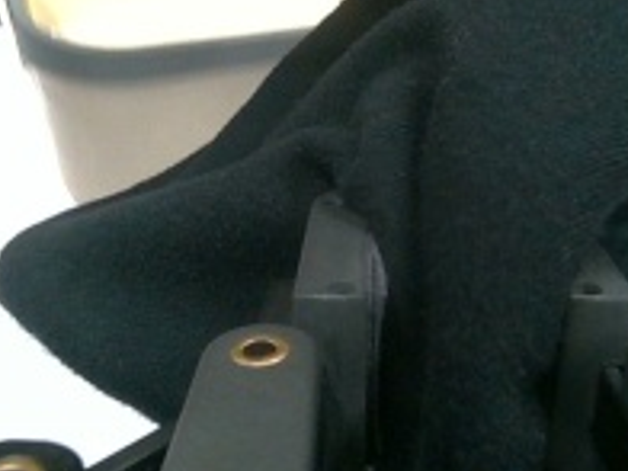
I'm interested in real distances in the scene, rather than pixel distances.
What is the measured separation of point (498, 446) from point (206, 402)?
3.4 centimetres

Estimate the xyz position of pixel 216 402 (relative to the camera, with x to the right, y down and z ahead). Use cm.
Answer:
(-0.9, 1.6, 6.8)

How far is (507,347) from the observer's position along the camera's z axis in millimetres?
80

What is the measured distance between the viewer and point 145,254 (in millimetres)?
116

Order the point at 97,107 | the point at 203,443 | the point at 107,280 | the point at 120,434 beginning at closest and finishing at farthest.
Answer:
the point at 203,443
the point at 107,280
the point at 120,434
the point at 97,107

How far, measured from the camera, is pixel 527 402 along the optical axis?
79 mm

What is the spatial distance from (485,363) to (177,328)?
5.6cm

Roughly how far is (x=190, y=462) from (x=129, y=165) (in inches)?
9.52

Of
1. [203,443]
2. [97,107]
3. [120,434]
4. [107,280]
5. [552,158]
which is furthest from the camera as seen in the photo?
[97,107]

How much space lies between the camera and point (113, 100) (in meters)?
0.267

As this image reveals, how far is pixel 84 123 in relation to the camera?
0.895 feet

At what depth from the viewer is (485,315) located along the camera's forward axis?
0.081m

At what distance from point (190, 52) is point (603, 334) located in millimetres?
216

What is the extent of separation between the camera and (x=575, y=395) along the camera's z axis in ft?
0.263

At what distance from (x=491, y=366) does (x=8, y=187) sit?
29.3 cm

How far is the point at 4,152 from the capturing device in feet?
1.127

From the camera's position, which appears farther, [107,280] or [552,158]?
[107,280]

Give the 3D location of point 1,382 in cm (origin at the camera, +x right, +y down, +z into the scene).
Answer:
(-10.7, 5.1, 25.1)

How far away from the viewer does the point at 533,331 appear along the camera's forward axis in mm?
80

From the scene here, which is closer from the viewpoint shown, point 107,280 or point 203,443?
point 203,443

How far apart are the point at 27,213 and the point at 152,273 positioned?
0.220m

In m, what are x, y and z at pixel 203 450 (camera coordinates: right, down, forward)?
(-0.009, 0.019, 0.062)
